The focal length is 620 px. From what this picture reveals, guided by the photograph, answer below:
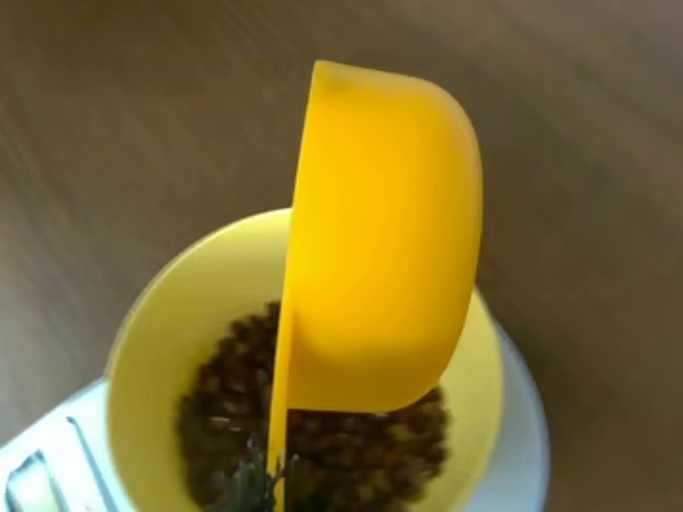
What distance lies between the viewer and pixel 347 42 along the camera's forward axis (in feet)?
1.288

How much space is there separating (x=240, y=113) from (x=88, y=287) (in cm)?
13.6

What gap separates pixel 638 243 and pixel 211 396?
0.203m

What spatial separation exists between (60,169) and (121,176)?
0.043m

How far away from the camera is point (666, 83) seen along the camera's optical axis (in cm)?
34.6

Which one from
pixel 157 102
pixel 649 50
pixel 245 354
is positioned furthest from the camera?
pixel 157 102

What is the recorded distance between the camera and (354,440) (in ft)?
0.698

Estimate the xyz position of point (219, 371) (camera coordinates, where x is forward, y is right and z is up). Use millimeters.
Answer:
(226, -46, -43)

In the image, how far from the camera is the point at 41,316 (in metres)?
0.308

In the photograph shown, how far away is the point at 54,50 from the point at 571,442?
0.408 meters

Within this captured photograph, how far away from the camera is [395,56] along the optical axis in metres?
0.381

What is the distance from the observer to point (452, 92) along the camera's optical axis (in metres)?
0.360

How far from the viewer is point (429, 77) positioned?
1.207 ft

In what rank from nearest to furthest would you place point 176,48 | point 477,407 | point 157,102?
point 477,407 < point 157,102 < point 176,48

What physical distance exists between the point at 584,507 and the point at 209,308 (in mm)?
157

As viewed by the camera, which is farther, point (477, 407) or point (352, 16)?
point (352, 16)

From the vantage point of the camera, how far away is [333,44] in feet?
1.289

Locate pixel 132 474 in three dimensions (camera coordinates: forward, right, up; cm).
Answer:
(17.9, -6.2, -6.5)

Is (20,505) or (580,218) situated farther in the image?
(580,218)

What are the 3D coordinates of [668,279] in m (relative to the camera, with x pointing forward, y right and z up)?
(0.284, 0.141, -0.011)

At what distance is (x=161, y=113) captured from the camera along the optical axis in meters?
0.379

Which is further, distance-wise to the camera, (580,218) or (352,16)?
(352,16)

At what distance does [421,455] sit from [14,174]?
0.986ft
